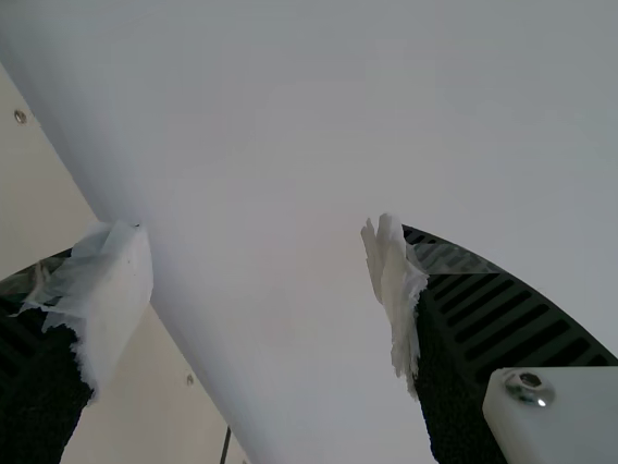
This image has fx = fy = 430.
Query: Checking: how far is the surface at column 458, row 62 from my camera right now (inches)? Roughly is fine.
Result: 17 inches.
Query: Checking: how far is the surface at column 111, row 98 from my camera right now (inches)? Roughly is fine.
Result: 19 inches.
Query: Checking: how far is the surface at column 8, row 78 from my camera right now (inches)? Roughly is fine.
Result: 17 inches.
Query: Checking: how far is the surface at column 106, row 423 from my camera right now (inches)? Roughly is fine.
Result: 19 inches.
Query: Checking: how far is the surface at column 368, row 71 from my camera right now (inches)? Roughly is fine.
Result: 18 inches.
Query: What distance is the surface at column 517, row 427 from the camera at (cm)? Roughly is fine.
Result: 6 centimetres.
